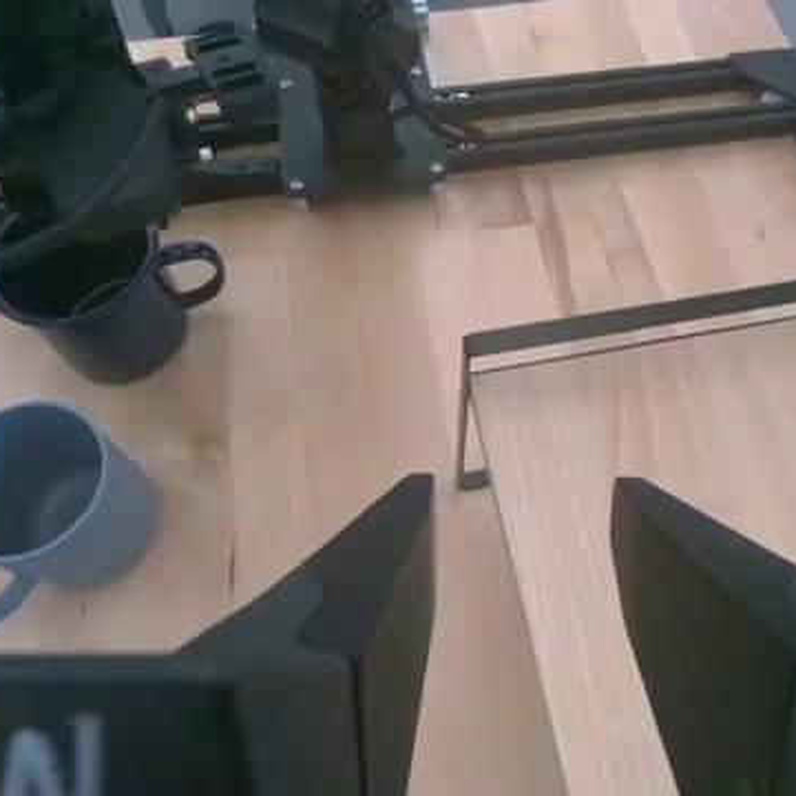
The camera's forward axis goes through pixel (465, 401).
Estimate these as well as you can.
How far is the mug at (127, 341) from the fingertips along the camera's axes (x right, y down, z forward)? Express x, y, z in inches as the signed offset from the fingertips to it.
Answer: (-8.7, -2.2, 13.5)
